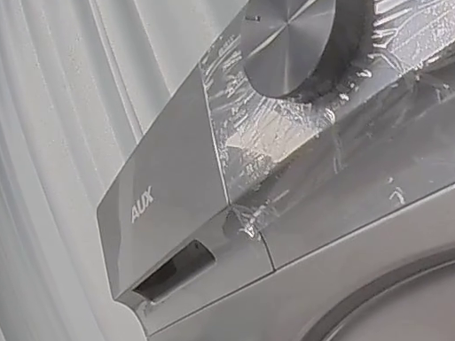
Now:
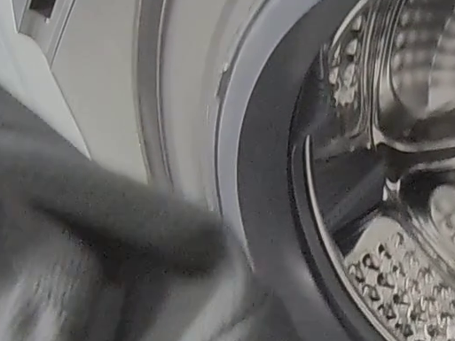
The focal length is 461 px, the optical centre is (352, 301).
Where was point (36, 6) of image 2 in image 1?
[142, 290]
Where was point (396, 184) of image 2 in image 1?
out of view
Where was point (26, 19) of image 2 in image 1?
[128, 294]
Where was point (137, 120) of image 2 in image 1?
out of view
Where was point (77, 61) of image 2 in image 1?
out of view
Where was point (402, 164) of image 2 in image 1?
out of view
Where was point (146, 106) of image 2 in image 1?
out of view
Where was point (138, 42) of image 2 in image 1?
out of view
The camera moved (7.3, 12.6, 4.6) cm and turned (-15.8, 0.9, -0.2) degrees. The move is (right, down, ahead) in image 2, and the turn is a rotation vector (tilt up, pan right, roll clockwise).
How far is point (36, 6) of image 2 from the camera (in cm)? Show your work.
Same point in image 1: (142, 290)
Lens distortion: too large to triangulate
Depth ≈ 26.7 cm
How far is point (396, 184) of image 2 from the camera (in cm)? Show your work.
Same point in image 1: out of view, so can't triangulate
Depth ≈ 55.2 cm
